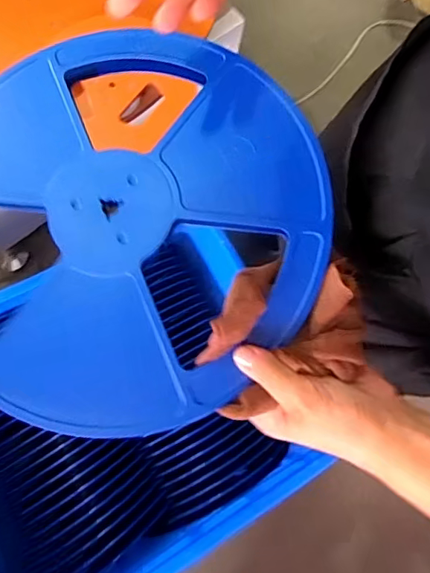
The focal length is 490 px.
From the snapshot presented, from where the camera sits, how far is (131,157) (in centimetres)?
37.5

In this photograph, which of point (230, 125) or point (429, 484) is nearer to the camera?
point (429, 484)

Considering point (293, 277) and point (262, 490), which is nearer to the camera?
point (293, 277)

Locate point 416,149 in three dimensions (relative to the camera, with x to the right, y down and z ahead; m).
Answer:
(0.145, -0.104, 0.373)

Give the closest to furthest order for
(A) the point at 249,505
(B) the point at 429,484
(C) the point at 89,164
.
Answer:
(B) the point at 429,484 < (C) the point at 89,164 < (A) the point at 249,505

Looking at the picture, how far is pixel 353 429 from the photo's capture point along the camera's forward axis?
338 mm

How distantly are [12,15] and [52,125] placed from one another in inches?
23.69

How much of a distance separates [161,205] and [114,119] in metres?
0.469

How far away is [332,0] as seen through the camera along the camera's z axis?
4.885 ft

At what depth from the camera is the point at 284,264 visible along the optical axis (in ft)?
1.205

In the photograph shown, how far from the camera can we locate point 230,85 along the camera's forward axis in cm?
38.5

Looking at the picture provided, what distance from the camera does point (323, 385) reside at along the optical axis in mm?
344

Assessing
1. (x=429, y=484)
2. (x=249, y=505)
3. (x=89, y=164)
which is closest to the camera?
(x=429, y=484)

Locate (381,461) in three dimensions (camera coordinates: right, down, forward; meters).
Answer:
(0.100, 0.106, 0.339)

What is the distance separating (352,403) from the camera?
1.118 feet

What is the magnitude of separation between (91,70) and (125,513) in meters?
0.684

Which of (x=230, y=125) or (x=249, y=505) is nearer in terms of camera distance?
(x=230, y=125)

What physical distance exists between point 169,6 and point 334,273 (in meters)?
0.215

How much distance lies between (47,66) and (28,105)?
0.038 meters

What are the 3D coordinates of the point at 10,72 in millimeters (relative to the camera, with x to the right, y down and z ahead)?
(-178, -188, 389)

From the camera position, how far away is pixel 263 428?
370 mm

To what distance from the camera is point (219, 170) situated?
1.211 ft
